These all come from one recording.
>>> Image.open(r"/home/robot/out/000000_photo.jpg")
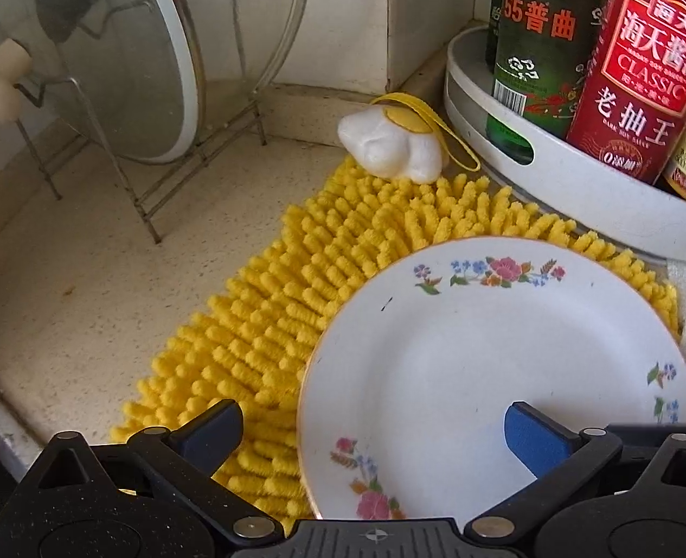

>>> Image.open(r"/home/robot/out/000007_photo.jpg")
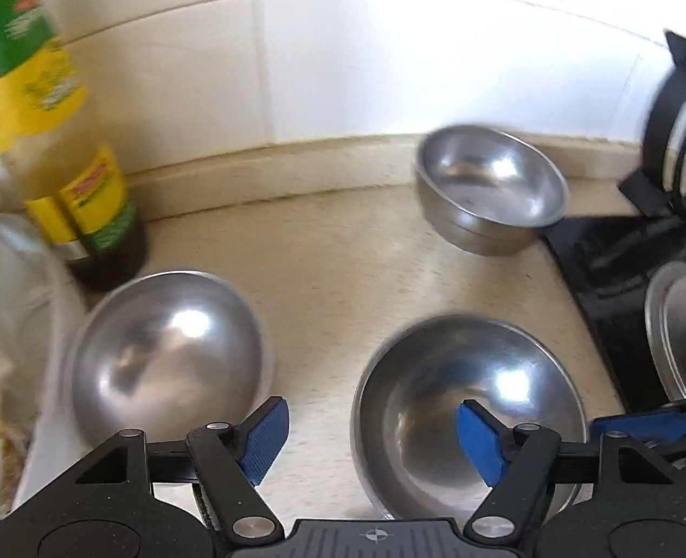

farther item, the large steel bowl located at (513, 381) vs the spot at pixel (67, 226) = spot at pixel (67, 226)
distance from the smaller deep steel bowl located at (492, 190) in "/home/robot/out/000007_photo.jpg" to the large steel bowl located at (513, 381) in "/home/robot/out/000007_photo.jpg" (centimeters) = 17.2
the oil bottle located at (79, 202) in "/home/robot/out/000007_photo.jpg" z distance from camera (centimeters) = 21.0
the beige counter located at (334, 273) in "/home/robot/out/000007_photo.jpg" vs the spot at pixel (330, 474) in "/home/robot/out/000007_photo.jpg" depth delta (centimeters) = 8.4
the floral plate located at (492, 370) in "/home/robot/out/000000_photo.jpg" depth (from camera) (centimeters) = 15.9
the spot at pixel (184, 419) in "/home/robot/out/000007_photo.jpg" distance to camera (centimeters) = 19.7
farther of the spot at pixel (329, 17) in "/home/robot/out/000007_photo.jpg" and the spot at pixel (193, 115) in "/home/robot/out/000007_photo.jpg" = spot at pixel (193, 115) in "/home/robot/out/000007_photo.jpg"
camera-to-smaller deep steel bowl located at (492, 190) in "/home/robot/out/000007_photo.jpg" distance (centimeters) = 30.4
